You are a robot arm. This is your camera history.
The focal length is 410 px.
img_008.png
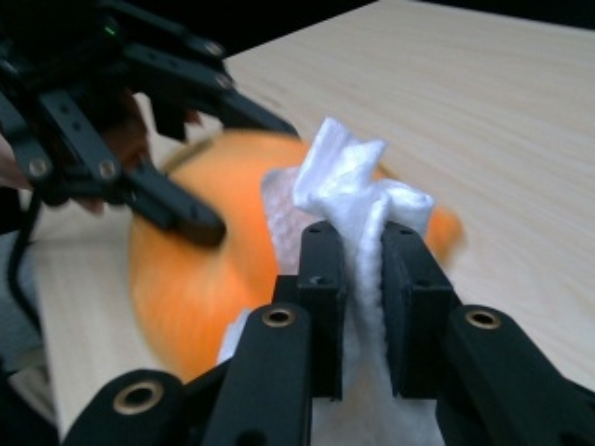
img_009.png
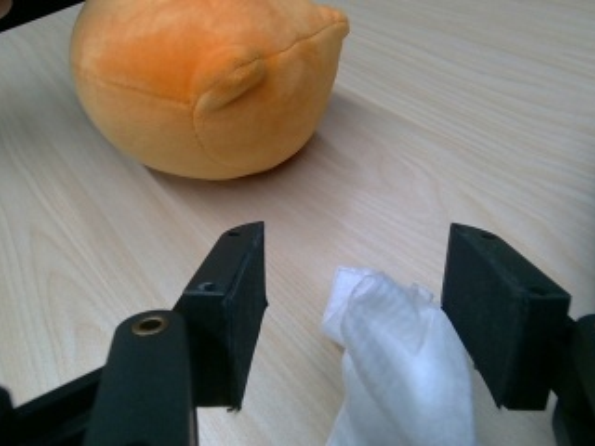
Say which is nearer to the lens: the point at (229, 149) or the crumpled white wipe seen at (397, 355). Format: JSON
{"value": "crumpled white wipe seen at (397, 355)"}
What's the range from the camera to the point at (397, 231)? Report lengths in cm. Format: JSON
{"value_cm": 20.3}
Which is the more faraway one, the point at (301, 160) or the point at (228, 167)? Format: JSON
{"value": "point at (301, 160)"}
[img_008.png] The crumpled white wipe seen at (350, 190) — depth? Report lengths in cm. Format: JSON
{"value_cm": 11.7}
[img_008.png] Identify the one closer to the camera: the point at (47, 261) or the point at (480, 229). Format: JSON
{"value": "point at (480, 229)"}
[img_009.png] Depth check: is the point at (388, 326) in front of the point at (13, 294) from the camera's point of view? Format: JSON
{"value": true}
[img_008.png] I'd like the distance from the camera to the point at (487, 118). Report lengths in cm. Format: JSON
{"value_cm": 34.8}
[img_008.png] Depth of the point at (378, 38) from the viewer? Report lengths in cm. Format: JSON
{"value_cm": 54.1}
